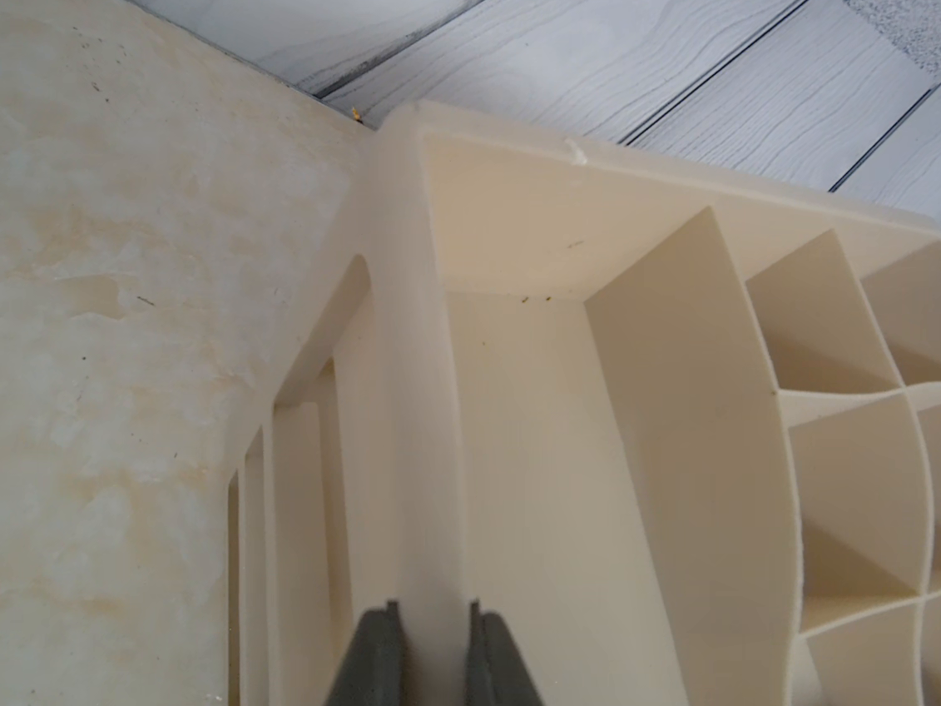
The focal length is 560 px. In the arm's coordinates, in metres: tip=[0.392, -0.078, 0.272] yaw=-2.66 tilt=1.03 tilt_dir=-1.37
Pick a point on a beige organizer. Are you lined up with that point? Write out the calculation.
Beige organizer: at (642, 403)
Where the gripper would land, going straight down: (416, 626)
Error right in the image ≈ 0.091 m
Error up in the image ≈ 0.060 m
Image right, in the arm's axes = (cos(yaw), sin(yaw)) = (cos(-2.66), sin(-2.66)) = (-0.886, -0.463)
Image up, in the arm's axes = (-sin(yaw), cos(yaw)) = (0.463, -0.886)
Move = error right × image right + error up × image up = 0.091 × (-0.886, -0.463) + 0.060 × (0.463, -0.886) = (-0.053, -0.095) m
Target = tip + move = (0.392, -0.078) + (-0.053, -0.095) = (0.339, -0.173) m
Length of the move = √((-0.053)² + (-0.095)²) = 0.109 m
Lined up (within 0.02 m)? 0.109 ≥ 0.02, so no
